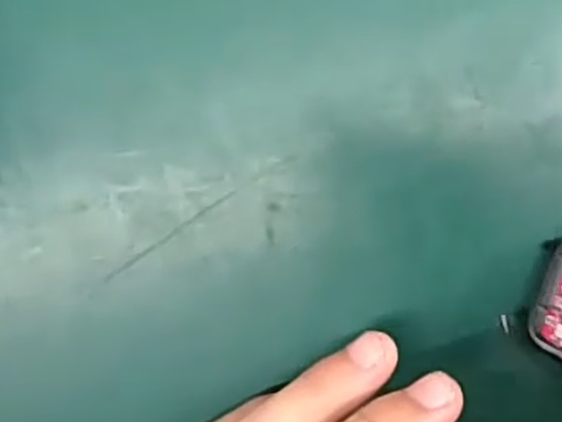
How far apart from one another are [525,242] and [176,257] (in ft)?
0.341

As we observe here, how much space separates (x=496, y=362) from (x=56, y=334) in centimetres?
13.0

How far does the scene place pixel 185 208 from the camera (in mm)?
250

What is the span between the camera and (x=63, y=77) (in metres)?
0.251

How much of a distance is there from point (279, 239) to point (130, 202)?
4.4 centimetres

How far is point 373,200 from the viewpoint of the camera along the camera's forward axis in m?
0.248

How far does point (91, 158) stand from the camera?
0.252m

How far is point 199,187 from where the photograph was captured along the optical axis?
9.79 inches

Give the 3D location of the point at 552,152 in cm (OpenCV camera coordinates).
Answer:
(8.3, -1.8, 24.0)

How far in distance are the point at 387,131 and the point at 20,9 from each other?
109 mm

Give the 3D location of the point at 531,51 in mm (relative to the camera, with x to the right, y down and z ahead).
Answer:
(77, -49, 240)

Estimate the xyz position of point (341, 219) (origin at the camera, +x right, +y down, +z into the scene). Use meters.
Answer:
(0.020, 0.002, 0.249)

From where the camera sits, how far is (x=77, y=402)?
25.9cm

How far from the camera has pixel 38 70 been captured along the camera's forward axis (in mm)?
252

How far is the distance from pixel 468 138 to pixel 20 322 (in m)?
0.141

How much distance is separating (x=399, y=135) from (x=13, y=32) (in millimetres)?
113

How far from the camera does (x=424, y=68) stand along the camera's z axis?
24.4 centimetres

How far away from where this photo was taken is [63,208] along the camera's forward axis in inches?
9.99
